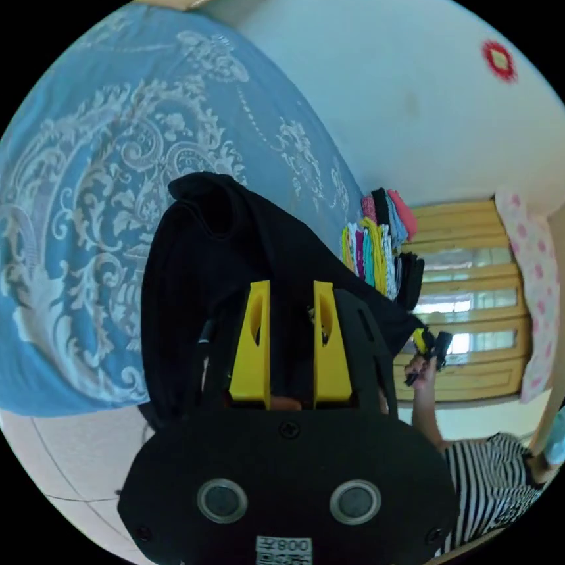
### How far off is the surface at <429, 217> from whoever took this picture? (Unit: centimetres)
160.2

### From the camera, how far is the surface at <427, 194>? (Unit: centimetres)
143.4

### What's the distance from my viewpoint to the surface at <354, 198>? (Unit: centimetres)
121.1

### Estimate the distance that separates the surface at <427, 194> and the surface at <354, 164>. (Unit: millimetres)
990

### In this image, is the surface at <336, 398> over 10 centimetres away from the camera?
No.

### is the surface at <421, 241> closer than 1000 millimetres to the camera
No.

